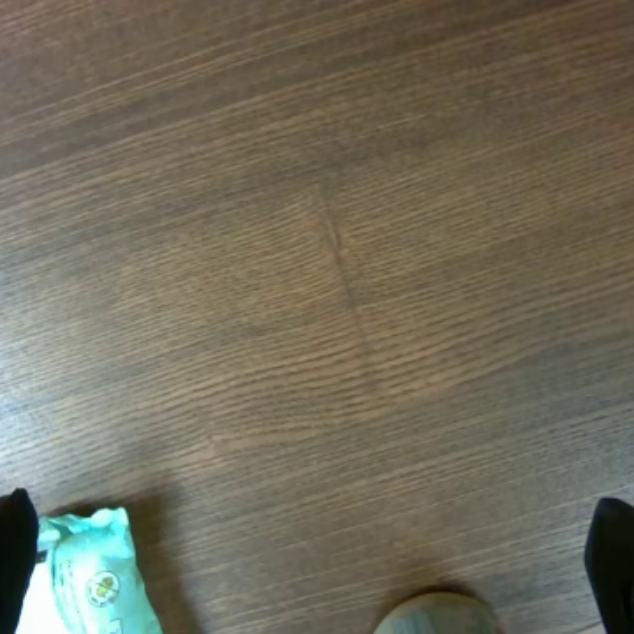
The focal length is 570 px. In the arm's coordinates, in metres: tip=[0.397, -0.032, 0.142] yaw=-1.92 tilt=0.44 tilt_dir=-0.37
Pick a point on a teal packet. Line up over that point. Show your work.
Teal packet: pixel (88, 578)
Going straight down, the gripper lands at: (308, 401)
Error right in the image ≈ -0.082 m
Error up in the image ≈ -0.064 m
Image right, in the arm's axes = (cos(yaw), sin(yaw)) = (cos(-1.92), sin(-1.92)) = (-0.342, -0.940)
Image up, in the arm's axes = (-sin(yaw), cos(yaw)) = (0.940, -0.342)
Move = error right × image right + error up × image up = -0.082 × (-0.342, -0.940) + (-0.064) × (0.940, -0.342) = (-0.032, 0.099) m
New position = tip + move = (0.397, -0.032) + (-0.032, 0.099) = (0.365, 0.067) m
Distance to move = √((-0.032)² + 0.099²) = 0.104 m
Lined up to begin with (within 0.02 m)? 0.104 ≥ 0.02, so no
